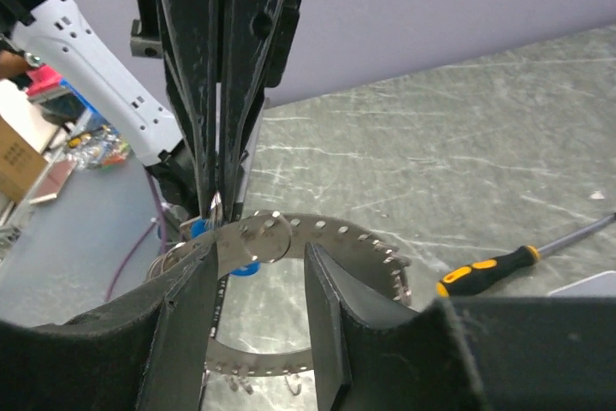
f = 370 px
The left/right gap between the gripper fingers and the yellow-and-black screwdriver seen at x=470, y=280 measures 19 cm right.
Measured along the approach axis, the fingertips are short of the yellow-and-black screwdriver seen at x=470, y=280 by 9 cm.
